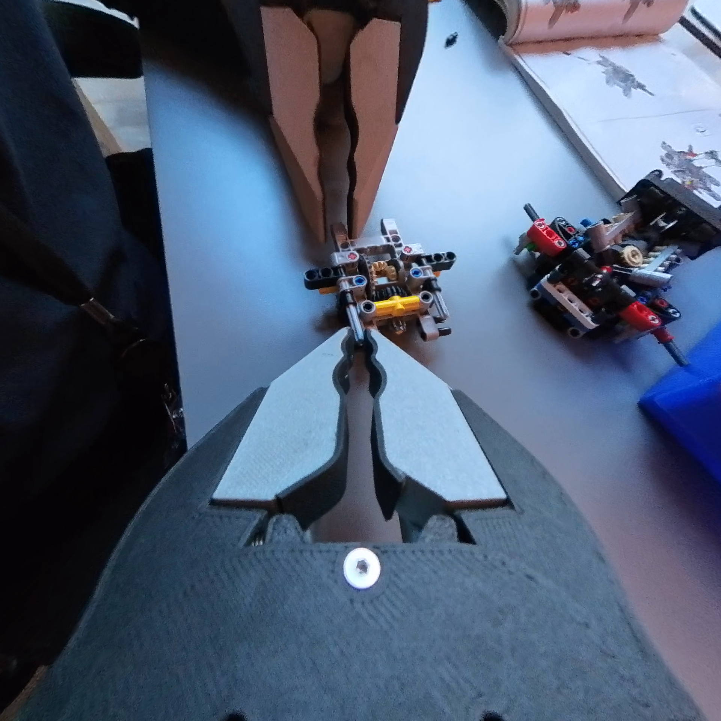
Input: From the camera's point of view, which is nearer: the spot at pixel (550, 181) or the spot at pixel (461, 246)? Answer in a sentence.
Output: The spot at pixel (461, 246) is in front.
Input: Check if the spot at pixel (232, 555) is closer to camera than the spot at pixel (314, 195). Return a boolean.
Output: True
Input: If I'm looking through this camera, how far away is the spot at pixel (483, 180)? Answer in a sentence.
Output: The camera is 9.1 inches from the spot at pixel (483, 180).
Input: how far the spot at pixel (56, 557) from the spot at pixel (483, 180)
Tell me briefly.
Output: Close to 15.7 inches.
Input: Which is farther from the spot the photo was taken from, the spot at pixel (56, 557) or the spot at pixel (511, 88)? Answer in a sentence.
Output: My answer is the spot at pixel (511, 88).
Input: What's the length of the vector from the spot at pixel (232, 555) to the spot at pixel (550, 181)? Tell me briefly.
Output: ~12.1 inches
